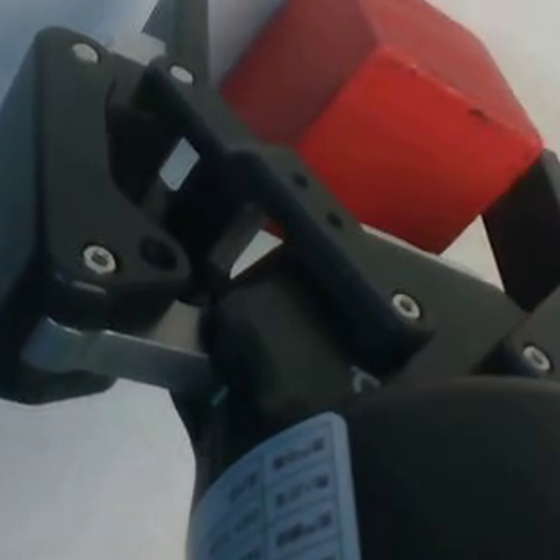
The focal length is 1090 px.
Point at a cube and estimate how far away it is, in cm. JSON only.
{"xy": [379, 121], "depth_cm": 22.4}
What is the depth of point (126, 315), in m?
0.145
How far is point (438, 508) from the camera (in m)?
0.110
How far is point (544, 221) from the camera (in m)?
0.232
